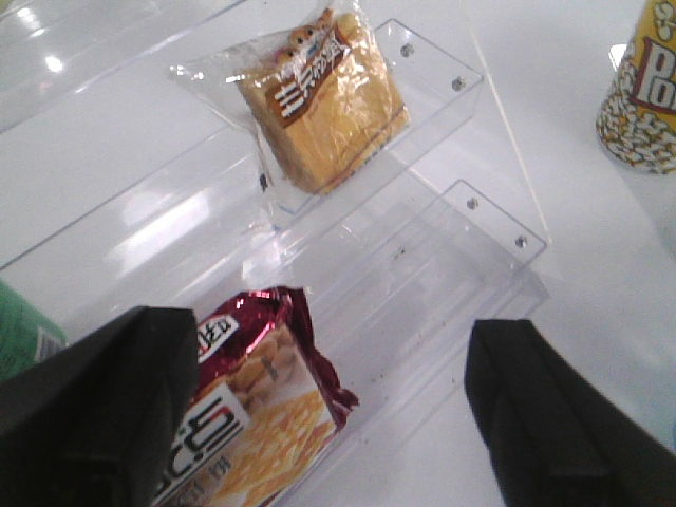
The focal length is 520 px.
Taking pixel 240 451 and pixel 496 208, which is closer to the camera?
pixel 240 451

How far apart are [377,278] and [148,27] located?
1.254ft

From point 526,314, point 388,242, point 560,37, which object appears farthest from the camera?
point 560,37

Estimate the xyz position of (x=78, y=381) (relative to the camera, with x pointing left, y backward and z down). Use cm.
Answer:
(3.9, -7.9, 2.3)

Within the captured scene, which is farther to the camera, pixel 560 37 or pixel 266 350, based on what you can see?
pixel 560 37

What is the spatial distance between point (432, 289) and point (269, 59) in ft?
0.689

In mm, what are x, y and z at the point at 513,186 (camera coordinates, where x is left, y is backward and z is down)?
(-145, -430, -36)

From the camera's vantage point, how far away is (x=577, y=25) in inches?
21.02

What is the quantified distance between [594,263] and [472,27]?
283mm

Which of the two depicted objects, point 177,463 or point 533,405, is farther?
point 177,463

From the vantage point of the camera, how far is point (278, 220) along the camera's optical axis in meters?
0.278

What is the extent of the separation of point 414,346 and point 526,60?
31.8cm

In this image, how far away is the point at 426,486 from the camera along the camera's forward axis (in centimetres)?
31.3

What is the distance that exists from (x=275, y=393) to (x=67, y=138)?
0.351 m

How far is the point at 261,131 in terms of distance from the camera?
0.253 metres

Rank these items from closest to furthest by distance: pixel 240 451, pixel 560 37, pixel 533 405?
pixel 533 405 < pixel 240 451 < pixel 560 37

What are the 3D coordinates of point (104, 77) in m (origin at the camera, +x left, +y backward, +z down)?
(0.233, -0.518, -0.151)

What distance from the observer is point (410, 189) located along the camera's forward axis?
0.432 metres

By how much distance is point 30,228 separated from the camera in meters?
0.421

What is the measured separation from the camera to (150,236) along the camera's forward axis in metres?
0.412

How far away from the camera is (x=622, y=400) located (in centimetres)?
33.6

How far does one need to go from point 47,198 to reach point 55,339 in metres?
0.246

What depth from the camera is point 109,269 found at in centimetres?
39.7
